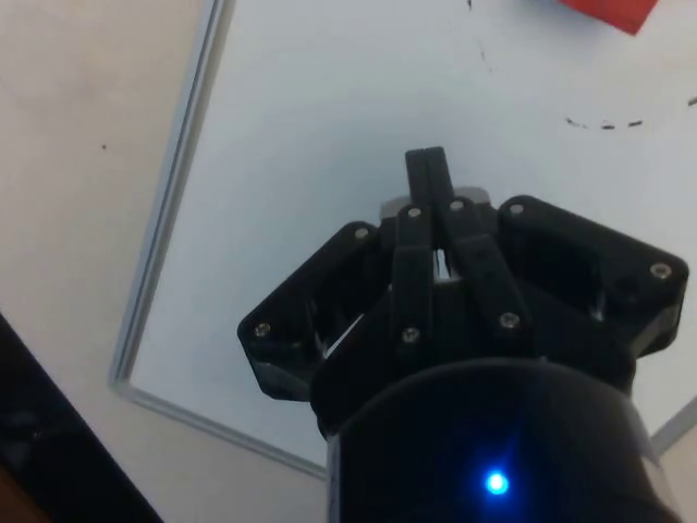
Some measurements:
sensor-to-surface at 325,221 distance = 42.2 cm
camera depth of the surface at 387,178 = 39.6 cm
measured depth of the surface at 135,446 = 60.2 cm
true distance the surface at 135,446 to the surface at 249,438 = 12.0 cm
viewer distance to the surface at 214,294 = 47.5 cm
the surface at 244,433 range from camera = 55.5 cm
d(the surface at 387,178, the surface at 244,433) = 27.2 cm
